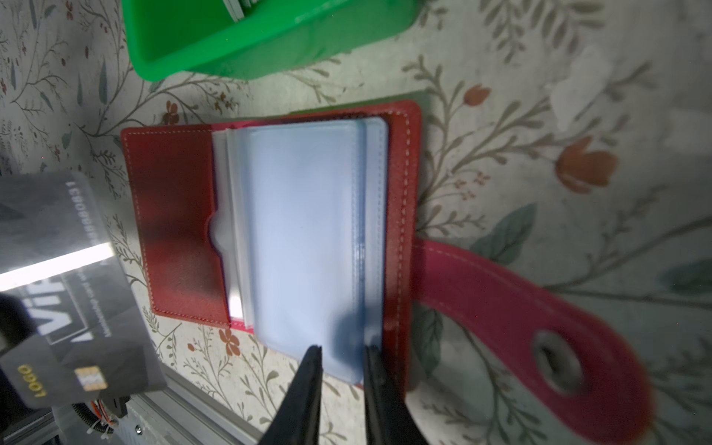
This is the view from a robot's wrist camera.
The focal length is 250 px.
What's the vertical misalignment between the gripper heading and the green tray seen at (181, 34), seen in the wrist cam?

10.2 cm up

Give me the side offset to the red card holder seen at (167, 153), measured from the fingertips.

8.9 cm to the left

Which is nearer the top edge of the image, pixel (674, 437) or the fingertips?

the fingertips

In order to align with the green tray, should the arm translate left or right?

left

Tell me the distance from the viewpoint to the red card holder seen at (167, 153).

approx. 12.8 cm

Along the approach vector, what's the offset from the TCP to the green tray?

approx. 4.8 cm

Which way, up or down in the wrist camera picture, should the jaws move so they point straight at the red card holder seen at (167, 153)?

up

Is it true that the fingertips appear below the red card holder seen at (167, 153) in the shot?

yes

